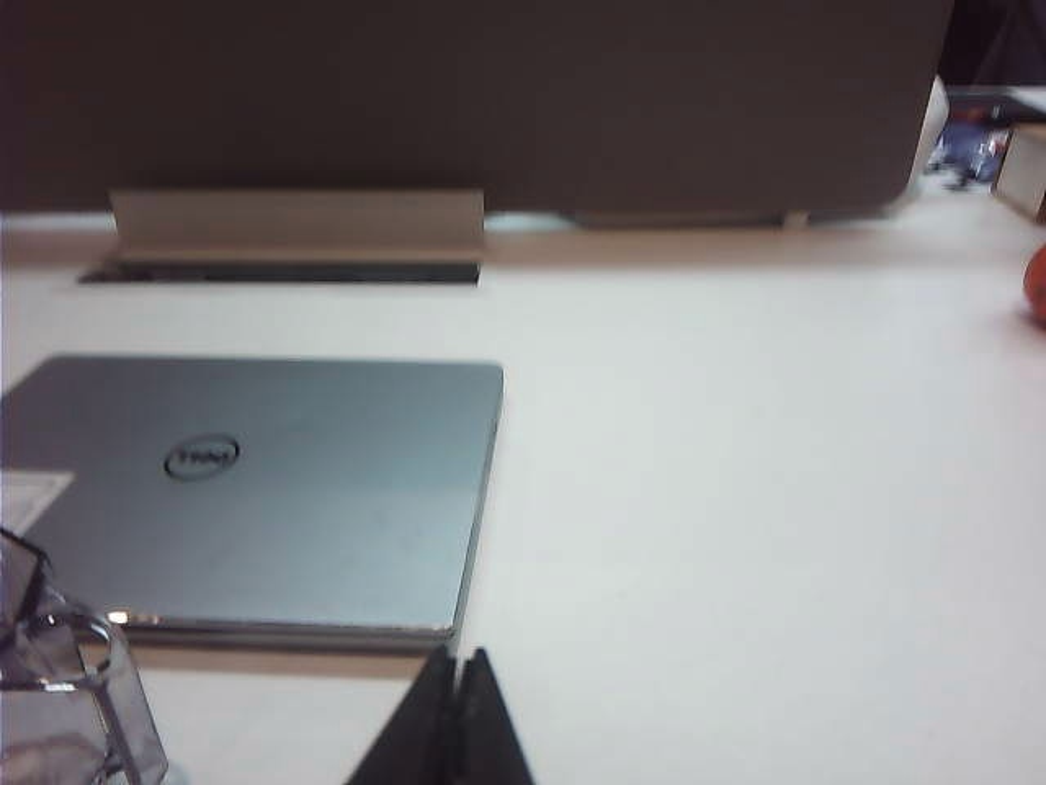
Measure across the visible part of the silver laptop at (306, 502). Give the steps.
True size ≈ 22.8 cm
Endpoints: (54, 496), (482, 507)
Size in the image = √((482 - 54)² + (507 - 496)²) = 428 px
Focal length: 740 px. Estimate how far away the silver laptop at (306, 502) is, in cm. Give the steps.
Depth = focal length × true size / size in the image = 740 × 22.8 / 428 = 39.4 cm
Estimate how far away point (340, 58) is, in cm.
67.4
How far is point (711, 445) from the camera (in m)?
0.462
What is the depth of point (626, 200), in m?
0.741
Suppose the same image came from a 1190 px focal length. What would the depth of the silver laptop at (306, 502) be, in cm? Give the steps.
Depth = focal length × true size / size in the image = 1190 × 22.8 / 428 = 63.4 cm
